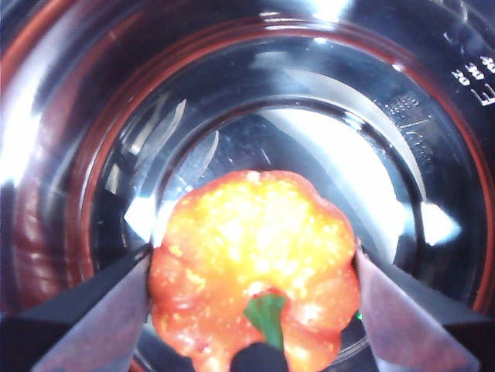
The distance from the fingertips to the small squat orange-red pumpkin is 27 mm.
